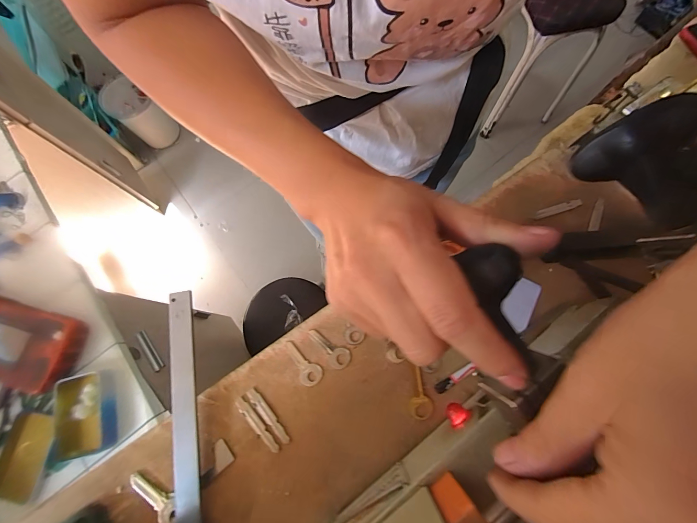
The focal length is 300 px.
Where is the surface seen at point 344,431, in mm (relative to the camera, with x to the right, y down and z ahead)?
(-4, 135, 240)

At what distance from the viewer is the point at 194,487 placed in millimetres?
221

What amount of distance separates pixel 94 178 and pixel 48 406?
0.916 metres

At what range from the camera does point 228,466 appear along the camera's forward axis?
0.775 feet

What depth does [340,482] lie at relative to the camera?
0.754ft

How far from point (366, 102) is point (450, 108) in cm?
9.2

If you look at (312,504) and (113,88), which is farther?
(113,88)

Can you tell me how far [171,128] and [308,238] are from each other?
82.5cm

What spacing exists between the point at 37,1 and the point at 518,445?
1955 millimetres

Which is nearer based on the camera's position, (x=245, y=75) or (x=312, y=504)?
(x=245, y=75)

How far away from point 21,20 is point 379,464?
5.842 feet

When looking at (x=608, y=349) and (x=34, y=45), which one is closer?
(x=608, y=349)

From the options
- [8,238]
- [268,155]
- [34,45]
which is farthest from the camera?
[34,45]

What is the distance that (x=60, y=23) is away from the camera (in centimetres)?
121.4

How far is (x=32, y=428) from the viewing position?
1.315 ft

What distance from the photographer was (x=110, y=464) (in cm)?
24.1

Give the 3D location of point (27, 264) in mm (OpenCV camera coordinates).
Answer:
(-477, 5, 447)

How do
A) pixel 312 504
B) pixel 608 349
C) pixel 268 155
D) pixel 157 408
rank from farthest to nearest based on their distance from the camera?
pixel 157 408 → pixel 312 504 → pixel 268 155 → pixel 608 349

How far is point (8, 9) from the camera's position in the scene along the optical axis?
1060mm

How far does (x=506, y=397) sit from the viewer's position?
0.130 m

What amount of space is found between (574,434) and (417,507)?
0.378ft

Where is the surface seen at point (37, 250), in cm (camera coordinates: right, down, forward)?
(-47.6, -1.7, 46.1)

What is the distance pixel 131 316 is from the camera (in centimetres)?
61.2
